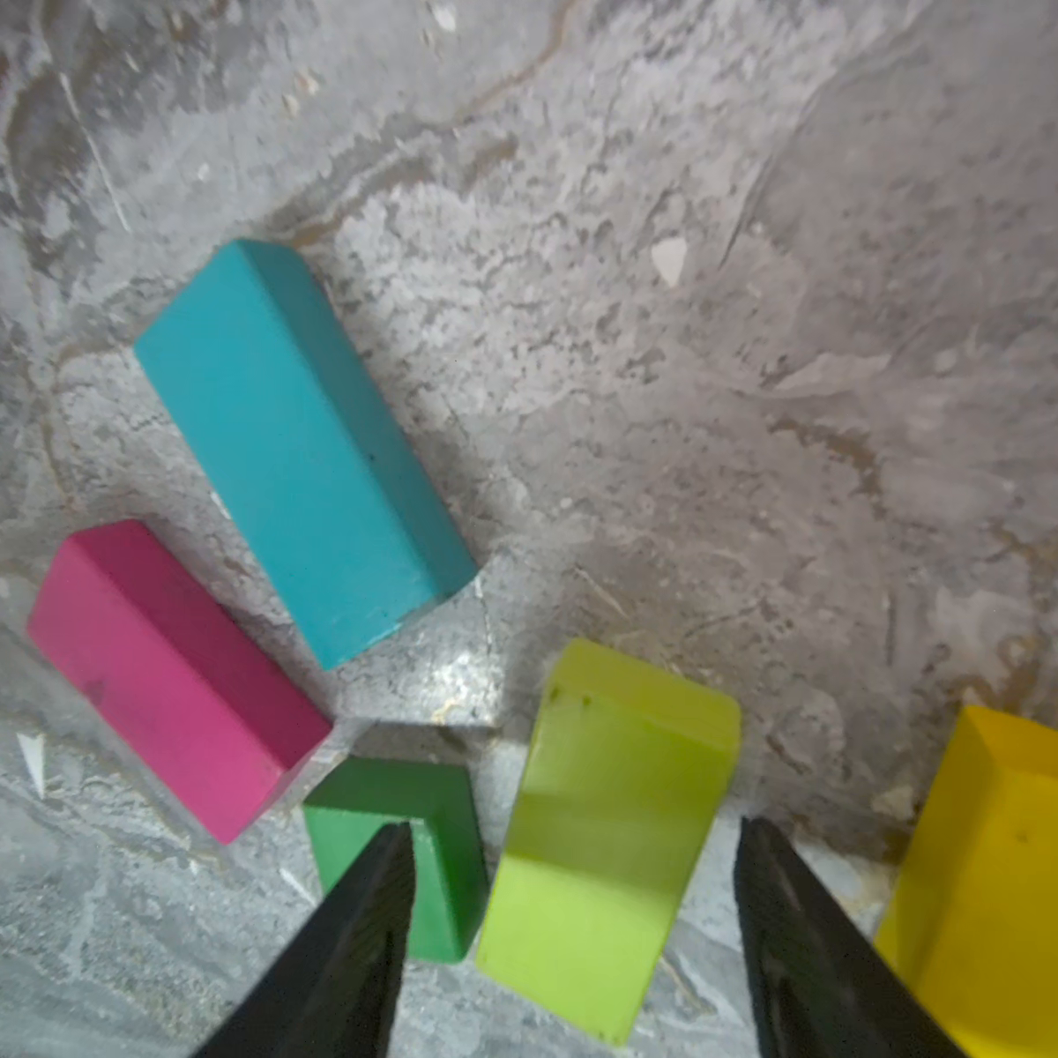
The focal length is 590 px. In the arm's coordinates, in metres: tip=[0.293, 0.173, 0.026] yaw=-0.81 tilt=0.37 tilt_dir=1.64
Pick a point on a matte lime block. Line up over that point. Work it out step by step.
Matte lime block: pixel (634, 736)
Spot straight below the gripper: (585, 859)
Gap right in the image ~ 0.007 m
Gap up in the image ~ 0.022 m
Image right, in the arm's axes = (cos(yaw), sin(yaw)) = (cos(-0.81), sin(-0.81)) = (0.689, -0.724)
Image up, in the arm's axes = (-sin(yaw), cos(yaw)) = (0.724, 0.689)
Move = gap right * image right + gap up * image up = 0.007 * (0.689, -0.724) + 0.022 * (0.724, 0.689) = (0.021, 0.010) m
Goal = tip + move = (0.293, 0.173) + (0.021, 0.010) = (0.314, 0.183) m
Distance to move = sqrt(0.021**2 + 0.010**2) = 0.023 m
Lined up to begin with (within 0.02 m)? 0.023 >= 0.02, so no
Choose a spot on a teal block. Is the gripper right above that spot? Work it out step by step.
Teal block: pixel (246, 354)
Spot straight below the gripper: (585, 859)
Gap right in the image ~ -0.056 m
Gap up in the image ~ 0.073 m
Image right, in the arm's axes = (cos(yaw), sin(yaw)) = (cos(-0.81), sin(-0.81)) = (0.689, -0.724)
Image up, in the arm's axes = (-sin(yaw), cos(yaw)) = (0.724, 0.689)
Move = gap right * image right + gap up * image up = -0.056 * (0.689, -0.724) + 0.073 * (0.724, 0.689) = (0.014, 0.091) m
Goal = tip + move = (0.293, 0.173) + (0.014, 0.091) = (0.307, 0.264) m
Distance to move = sqrt(0.014**2 + 0.091**2) = 0.092 m
Lined up (within 0.02 m)? 0.092 >= 0.02, so no
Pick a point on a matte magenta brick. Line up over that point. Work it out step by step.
Matte magenta brick: pixel (129, 626)
Spot straight below the gripper: (585, 859)
Gap right in the image ~ -0.093 m
Gap up in the image ~ 0.025 m
Image right, in the arm's axes = (cos(yaw), sin(yaw)) = (cos(-0.81), sin(-0.81)) = (0.689, -0.724)
Image up, in the arm's axes = (-sin(yaw), cos(yaw)) = (0.724, 0.689)
Move = gap right * image right + gap up * image up = -0.093 * (0.689, -0.724) + 0.025 * (0.724, 0.689) = (-0.046, 0.085) m
Goal = tip + move = (0.293, 0.173) + (-0.046, 0.085) = (0.247, 0.258) m
Distance to move = sqrt((-0.046)**2 + 0.085**2) = 0.097 m
Lined up to begin with (within 0.02 m)? 0.097 >= 0.02, so no
